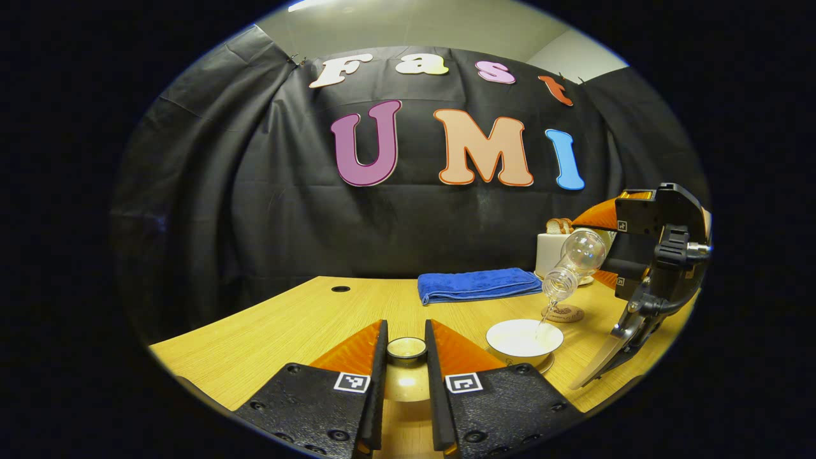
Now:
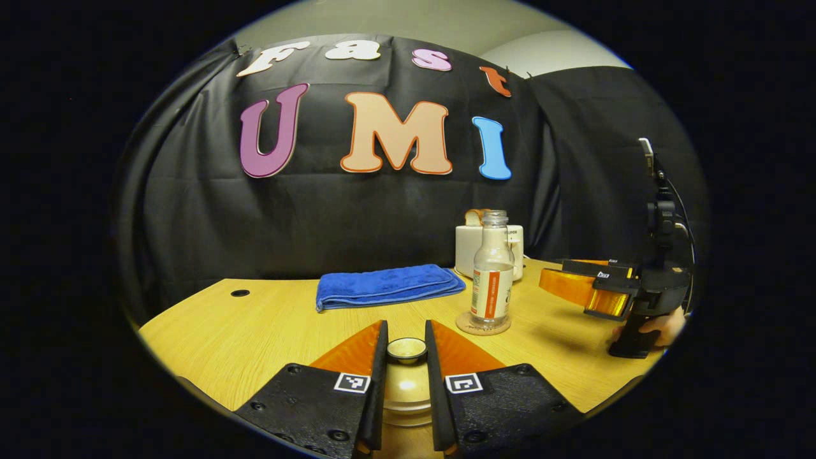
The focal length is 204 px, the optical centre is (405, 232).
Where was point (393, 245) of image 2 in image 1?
[484, 250]
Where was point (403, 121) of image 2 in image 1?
[487, 136]
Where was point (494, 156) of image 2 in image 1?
[568, 167]
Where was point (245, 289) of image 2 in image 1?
[345, 286]
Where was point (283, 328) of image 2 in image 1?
[395, 317]
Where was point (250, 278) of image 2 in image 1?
[345, 276]
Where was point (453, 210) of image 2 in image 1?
[536, 218]
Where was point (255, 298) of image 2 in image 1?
[358, 293]
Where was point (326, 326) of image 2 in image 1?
[434, 316]
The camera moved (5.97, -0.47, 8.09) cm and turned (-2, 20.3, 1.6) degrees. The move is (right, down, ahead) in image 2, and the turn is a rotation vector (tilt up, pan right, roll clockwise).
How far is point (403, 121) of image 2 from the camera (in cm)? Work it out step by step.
Match in image 1: (487, 136)
Lens distortion: too large to triangulate
Depth ≈ 55.9 cm
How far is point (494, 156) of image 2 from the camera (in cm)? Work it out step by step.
Match in image 1: (568, 167)
Lens distortion: too large to triangulate
Depth ≈ 65.2 cm
